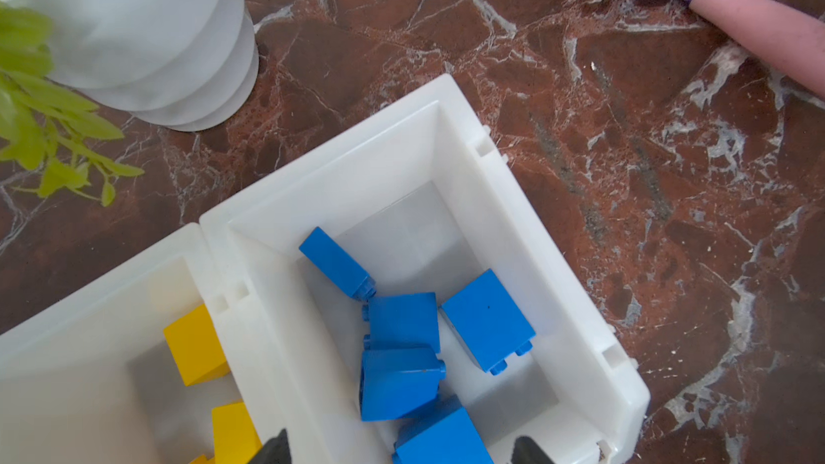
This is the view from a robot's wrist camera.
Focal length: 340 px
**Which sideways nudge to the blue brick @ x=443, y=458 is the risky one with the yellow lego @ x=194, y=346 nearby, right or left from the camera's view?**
left

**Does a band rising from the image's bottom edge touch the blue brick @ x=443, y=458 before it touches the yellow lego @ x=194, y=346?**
yes

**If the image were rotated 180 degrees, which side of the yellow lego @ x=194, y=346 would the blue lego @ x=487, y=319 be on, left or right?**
left

